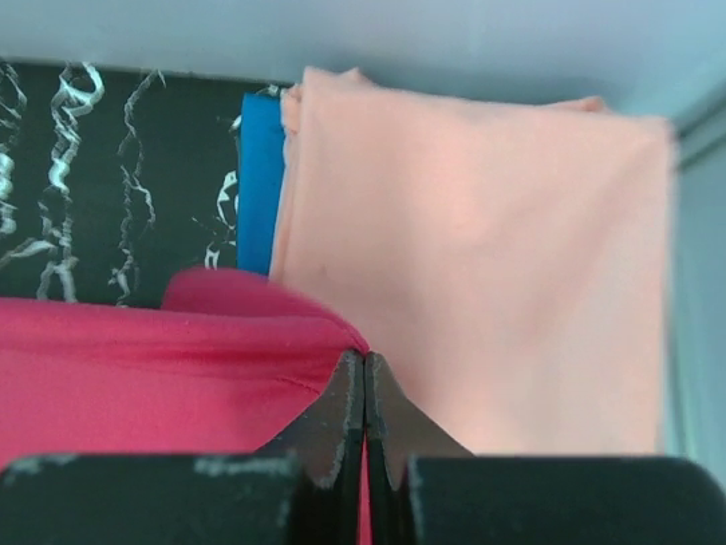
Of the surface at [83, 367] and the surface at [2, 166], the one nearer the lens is the surface at [83, 367].
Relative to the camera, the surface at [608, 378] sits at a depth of 28 centimeters.
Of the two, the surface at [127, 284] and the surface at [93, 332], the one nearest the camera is the surface at [93, 332].
